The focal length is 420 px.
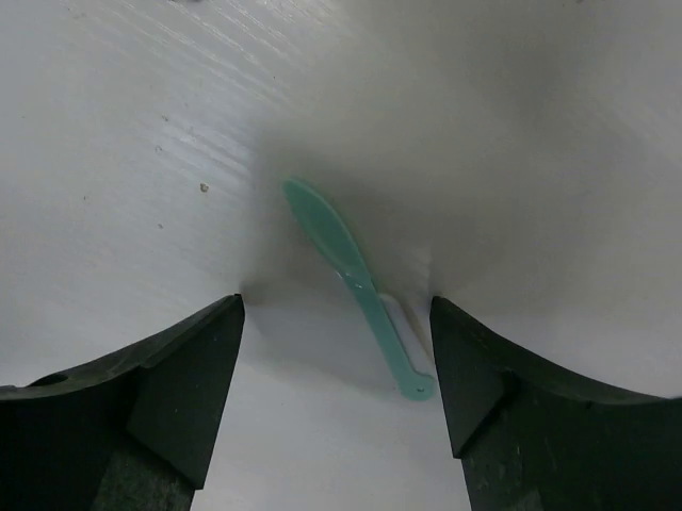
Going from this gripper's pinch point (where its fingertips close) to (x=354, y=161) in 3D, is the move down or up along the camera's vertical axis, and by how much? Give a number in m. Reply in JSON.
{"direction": "up", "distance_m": 0.045}

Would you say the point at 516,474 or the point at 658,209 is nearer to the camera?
the point at 516,474

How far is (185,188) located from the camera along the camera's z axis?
5.10 inches

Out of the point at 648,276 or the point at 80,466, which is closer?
the point at 80,466

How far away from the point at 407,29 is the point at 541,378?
0.277 feet

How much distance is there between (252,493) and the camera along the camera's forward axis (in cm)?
23.2

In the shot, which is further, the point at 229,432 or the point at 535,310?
the point at 229,432

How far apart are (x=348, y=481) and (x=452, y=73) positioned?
7.94 inches

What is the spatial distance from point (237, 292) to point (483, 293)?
0.087 meters

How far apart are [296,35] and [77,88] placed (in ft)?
0.209

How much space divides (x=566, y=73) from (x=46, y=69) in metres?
0.137

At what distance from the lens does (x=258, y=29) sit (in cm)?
10.4

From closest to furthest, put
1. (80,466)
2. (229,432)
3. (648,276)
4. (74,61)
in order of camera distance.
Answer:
(80,466) < (74,61) < (648,276) < (229,432)

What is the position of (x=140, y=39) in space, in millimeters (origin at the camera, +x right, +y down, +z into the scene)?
(-54, -55, 107)

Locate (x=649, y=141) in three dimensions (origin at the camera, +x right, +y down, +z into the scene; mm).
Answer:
(81, -30, 112)

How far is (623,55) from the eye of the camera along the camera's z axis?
0.332ft

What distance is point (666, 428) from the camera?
4.2 centimetres

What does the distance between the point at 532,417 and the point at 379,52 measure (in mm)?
89

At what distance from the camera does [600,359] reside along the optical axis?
0.157m

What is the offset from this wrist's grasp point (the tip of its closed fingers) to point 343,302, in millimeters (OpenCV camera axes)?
(3, -1, 1)

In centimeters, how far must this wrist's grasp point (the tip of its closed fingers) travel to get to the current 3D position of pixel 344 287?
0.8

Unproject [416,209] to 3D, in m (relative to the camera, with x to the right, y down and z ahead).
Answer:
(0.020, -0.013, 0.128)

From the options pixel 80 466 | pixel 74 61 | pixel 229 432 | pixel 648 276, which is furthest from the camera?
pixel 229 432

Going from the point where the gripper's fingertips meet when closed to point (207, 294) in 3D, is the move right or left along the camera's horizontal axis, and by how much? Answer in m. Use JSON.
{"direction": "left", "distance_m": 0.047}

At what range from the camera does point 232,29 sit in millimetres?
104

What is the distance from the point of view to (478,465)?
9.2 cm

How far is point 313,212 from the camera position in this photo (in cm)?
13.0
